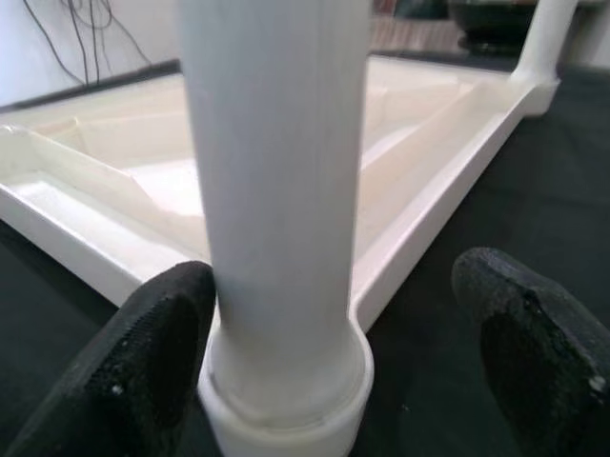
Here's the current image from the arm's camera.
The depth at the point at x=338, y=188 is 3.0 inches.
The depth at the point at x=157, y=282 is 3.1 inches.
The depth at the point at x=519, y=291 is 2.9 inches.
The depth at the point at x=350, y=349 is 4.0 inches.
The depth at the point at x=171, y=374 is 2.8 inches.
The depth at the point at x=574, y=362 is 2.4 inches.
Relative to the camera, the point at x=324, y=69 sits at a depth of 2.6 inches.
The segment joining the point at x=574, y=362 and the point at x=157, y=282 has a length of 2.9 inches.
